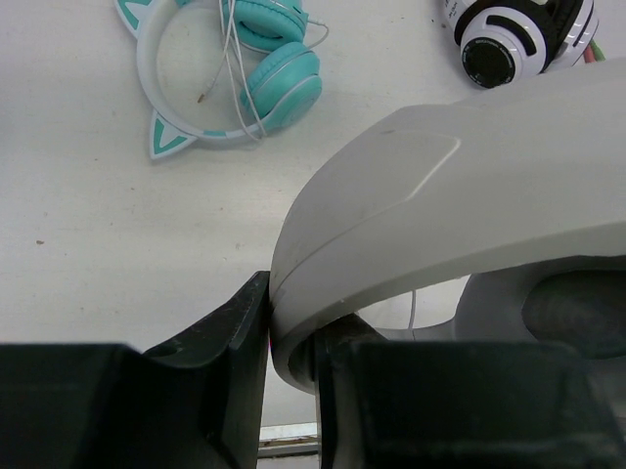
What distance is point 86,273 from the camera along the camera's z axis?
39.8cm

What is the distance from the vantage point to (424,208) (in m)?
0.075

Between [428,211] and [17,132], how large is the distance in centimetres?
45.8

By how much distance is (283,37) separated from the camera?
1.285 ft

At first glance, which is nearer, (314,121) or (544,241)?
(544,241)

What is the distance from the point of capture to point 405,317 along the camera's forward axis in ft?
1.497

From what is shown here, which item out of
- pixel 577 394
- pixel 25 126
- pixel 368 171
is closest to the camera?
pixel 577 394

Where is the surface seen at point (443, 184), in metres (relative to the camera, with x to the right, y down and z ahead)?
(0.027, -0.011, 0.075)

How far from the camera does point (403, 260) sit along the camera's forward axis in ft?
0.241

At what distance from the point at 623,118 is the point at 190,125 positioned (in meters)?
0.380

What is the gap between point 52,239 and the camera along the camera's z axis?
39.2cm

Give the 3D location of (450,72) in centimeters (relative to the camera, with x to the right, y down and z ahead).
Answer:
(18.3, -20.9, 48.1)

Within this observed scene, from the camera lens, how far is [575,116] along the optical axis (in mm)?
70

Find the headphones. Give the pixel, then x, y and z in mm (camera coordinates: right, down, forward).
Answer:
(441, 215), at (26, -4, 72)

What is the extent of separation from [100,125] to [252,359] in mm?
417

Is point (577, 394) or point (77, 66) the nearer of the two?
point (577, 394)

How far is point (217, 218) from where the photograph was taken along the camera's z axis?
42.4cm

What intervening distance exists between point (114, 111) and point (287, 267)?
38.7 centimetres
